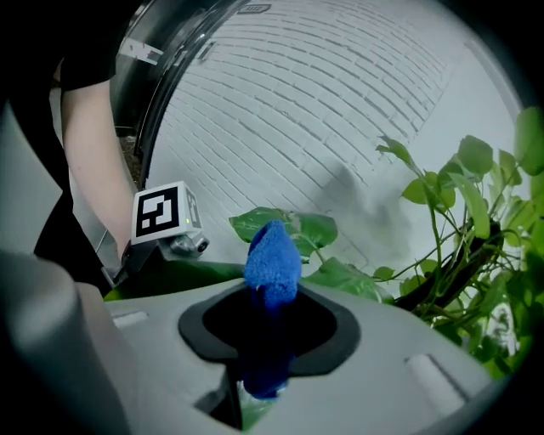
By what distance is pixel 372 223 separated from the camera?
1.418ft

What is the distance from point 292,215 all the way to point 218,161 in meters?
0.523

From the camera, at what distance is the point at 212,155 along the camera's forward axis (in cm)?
60.9

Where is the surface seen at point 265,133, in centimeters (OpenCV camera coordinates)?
(-2.8, -35.2, 48.7)

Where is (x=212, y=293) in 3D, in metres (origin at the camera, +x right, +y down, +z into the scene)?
(-0.038, 0.048, 0.070)

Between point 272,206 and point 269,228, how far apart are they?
0.469 m

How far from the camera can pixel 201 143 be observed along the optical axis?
615 mm

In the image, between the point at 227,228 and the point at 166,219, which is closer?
the point at 166,219

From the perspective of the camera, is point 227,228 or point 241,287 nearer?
point 241,287

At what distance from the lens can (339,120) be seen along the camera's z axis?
0.376 meters

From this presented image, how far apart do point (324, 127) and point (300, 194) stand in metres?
0.277

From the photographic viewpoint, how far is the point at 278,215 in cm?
29.1

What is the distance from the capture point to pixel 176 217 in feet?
0.359

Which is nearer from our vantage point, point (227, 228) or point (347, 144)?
point (347, 144)

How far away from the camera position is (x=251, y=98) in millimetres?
456

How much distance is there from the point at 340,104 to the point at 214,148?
1.990 feet

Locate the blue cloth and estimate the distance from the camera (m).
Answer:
(273, 260), 0.088 m

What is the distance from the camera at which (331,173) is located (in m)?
0.445
